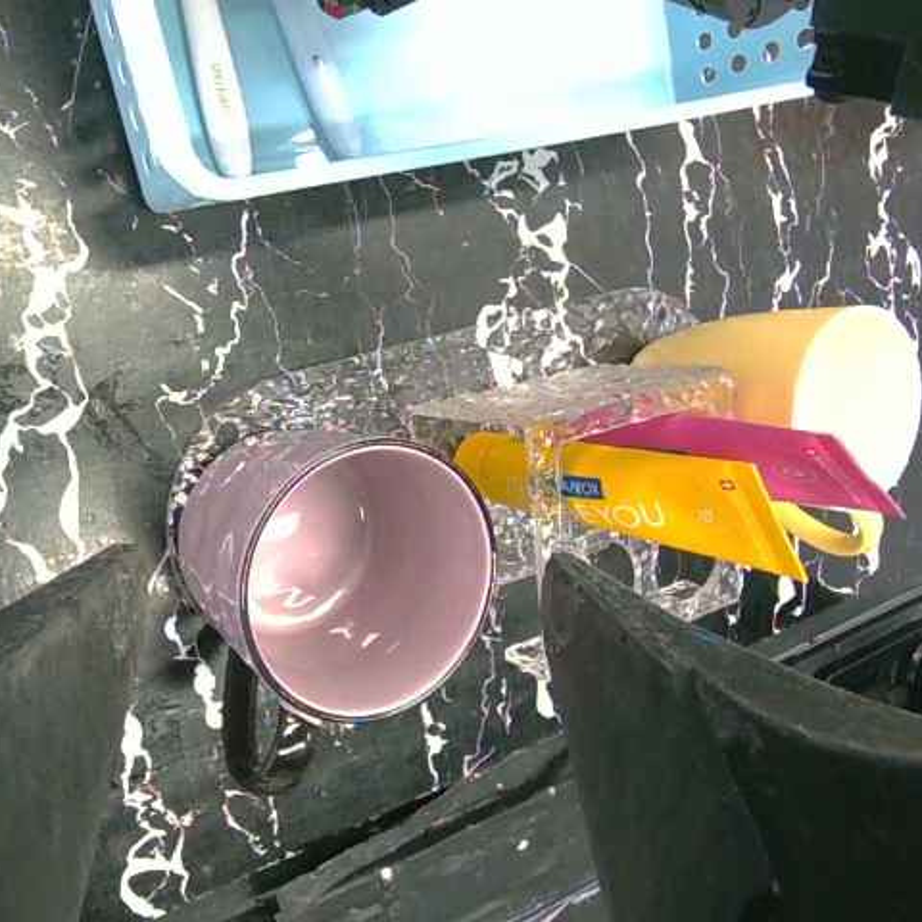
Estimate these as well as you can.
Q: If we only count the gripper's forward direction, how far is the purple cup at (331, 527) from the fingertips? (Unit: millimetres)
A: Approximately 109 mm.
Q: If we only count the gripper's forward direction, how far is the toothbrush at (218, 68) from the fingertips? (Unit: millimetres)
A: Approximately 222 mm.
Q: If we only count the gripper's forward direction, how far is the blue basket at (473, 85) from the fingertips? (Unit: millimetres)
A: Approximately 268 mm.
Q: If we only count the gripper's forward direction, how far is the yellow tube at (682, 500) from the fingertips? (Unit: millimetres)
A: Approximately 75 mm.
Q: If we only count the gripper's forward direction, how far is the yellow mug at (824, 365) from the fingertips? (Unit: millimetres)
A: Approximately 148 mm.
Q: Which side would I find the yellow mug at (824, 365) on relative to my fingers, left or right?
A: Pretty sure it's right.
